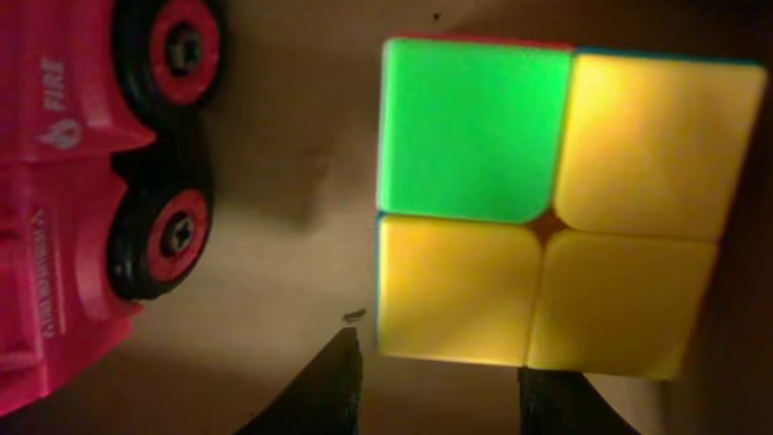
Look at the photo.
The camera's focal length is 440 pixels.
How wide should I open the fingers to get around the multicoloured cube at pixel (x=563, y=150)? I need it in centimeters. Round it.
5
